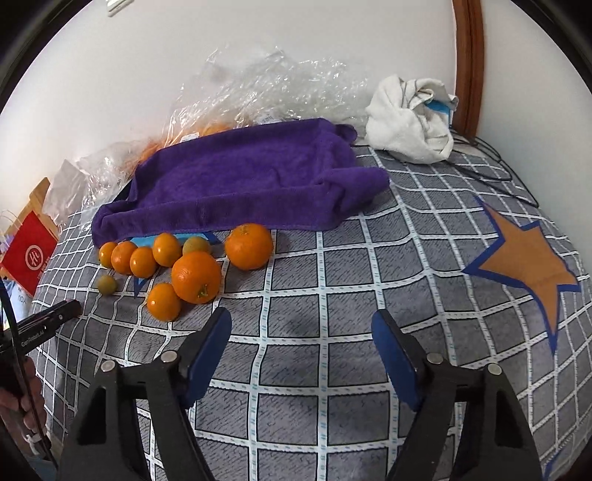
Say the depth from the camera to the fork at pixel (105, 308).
not in the image
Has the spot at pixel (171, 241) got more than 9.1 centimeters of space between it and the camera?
yes
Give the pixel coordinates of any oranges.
(195, 278)
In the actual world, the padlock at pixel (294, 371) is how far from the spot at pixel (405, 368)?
not in the image
